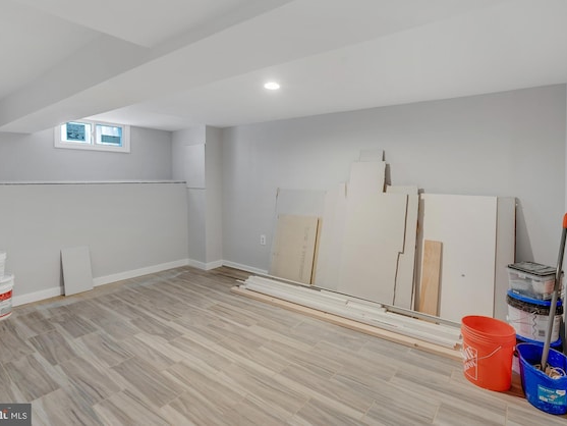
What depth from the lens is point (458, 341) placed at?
104 inches

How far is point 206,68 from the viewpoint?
1.93 metres

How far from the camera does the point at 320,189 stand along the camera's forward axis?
4087mm

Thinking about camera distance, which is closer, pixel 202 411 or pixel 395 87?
pixel 202 411

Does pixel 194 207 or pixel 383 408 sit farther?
pixel 194 207

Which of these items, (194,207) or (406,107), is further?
(194,207)

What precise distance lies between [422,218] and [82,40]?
126 inches

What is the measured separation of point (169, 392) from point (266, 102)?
2749 mm

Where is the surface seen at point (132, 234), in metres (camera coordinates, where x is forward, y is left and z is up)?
(4.59, 2.14, -0.31)

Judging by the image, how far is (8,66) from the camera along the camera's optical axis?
2.55 m

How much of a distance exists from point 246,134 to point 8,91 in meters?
2.68

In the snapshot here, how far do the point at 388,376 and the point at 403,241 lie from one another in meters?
1.42

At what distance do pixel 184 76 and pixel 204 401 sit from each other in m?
2.10

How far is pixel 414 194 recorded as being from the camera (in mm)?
3301

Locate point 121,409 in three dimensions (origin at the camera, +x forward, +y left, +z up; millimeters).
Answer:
(1972, 990, -1199)

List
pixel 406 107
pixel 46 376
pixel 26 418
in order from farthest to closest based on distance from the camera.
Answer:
pixel 406 107, pixel 46 376, pixel 26 418

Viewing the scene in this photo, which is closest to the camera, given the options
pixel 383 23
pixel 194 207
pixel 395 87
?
pixel 383 23

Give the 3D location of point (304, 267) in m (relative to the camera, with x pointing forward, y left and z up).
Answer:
(4.10, -0.27, -0.70)

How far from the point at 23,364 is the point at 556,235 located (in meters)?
4.34

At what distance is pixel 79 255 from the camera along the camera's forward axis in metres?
4.04

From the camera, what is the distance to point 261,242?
4697mm

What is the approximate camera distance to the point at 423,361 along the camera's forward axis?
98.8 inches

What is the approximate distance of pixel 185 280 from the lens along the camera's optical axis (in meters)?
4.46
